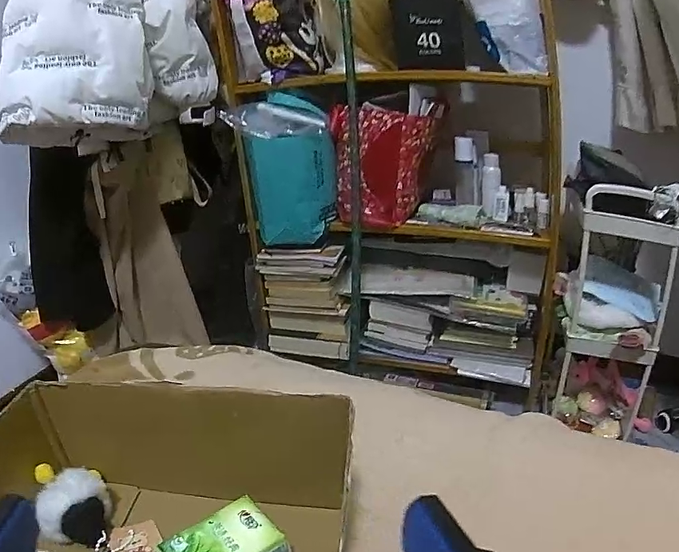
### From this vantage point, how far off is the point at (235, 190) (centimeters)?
Looks like 123.5 centimeters.

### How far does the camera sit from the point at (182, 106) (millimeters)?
It's about 955 millimeters away.

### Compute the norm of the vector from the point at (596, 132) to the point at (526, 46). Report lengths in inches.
Close to 14.1 inches.

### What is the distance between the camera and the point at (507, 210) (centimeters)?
Roughly 104.5 centimeters.

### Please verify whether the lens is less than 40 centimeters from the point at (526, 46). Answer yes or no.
no

